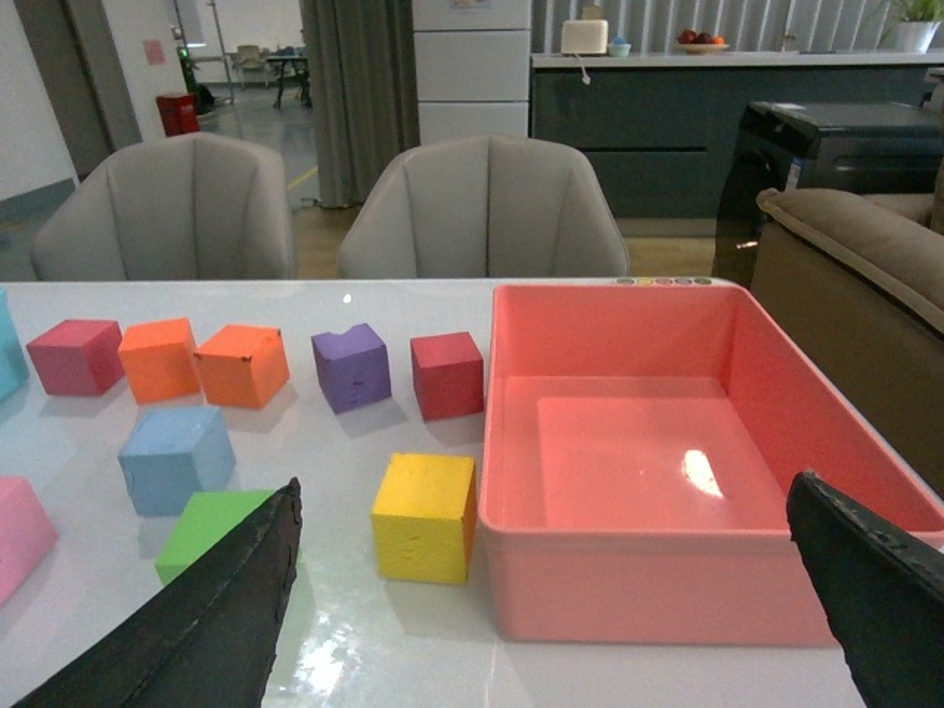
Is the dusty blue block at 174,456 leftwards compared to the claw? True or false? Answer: True
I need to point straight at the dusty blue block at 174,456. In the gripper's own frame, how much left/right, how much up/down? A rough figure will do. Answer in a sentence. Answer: Aligning the claw with the dusty blue block at 174,456 in the tool frame takes 0.23 m to the left and 0.21 m down.
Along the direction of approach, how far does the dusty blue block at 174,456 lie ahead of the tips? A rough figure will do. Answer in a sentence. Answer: Along where the gripper points, the separation between its tips and the dusty blue block at 174,456 is 0.26 m.
